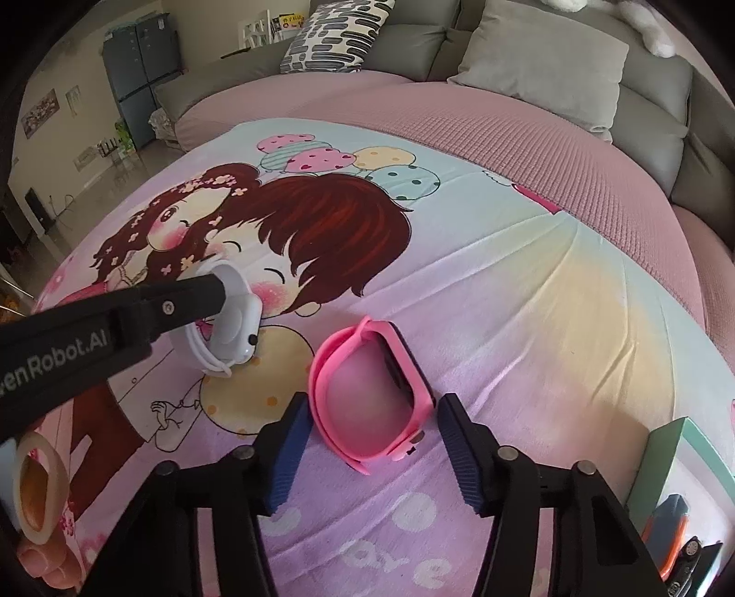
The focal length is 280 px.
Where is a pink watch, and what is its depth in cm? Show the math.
Location: (340, 345)
Opposite edges: (333, 333), (401, 458)
Span in pixels = √((401 - 333)² + (458 - 333)²) = 142 px
Real span ≈ 6.3 cm
Distance = focal length × real span / span in pixels = 280 × 6.3 / 142 = 12.4 cm
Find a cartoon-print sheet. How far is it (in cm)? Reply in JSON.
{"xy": [519, 312], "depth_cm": 14.0}
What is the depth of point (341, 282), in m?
0.153
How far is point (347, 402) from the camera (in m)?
0.123
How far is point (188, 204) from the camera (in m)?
0.205
